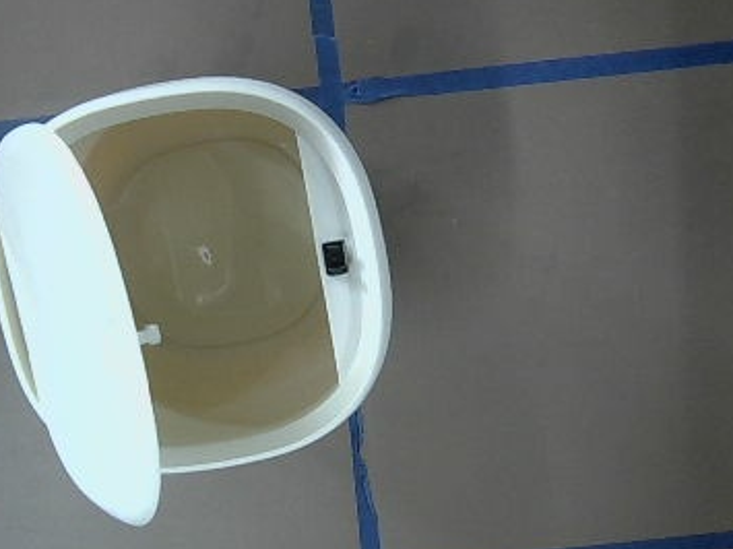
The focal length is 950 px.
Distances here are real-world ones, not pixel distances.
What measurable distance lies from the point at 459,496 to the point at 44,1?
0.998ft

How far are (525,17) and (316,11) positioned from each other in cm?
9.4

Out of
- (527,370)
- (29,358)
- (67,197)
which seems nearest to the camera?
(67,197)

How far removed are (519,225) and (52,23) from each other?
0.232 metres

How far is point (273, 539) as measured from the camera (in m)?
0.470

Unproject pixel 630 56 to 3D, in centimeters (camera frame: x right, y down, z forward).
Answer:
(12.0, -9.9, 44.7)

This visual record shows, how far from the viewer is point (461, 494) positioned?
47.3 centimetres

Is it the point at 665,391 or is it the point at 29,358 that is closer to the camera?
the point at 29,358

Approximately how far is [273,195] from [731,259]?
0.721 ft

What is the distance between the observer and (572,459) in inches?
18.68

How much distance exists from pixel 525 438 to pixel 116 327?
25.8 centimetres

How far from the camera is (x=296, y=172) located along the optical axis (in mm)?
438

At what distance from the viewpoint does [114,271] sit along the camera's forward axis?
0.268m

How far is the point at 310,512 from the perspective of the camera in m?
0.469

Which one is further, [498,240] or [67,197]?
[498,240]

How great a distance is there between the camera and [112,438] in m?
0.286

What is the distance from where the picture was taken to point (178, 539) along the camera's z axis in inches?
18.36

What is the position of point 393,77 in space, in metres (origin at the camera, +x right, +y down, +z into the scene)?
(0.012, -0.089, 0.441)

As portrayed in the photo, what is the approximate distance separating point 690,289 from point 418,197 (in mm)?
139

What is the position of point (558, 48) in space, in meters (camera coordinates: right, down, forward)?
(0.087, -0.102, 0.445)

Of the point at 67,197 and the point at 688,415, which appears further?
the point at 688,415

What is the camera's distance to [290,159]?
436mm

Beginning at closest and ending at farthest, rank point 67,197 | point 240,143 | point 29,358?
point 67,197
point 29,358
point 240,143
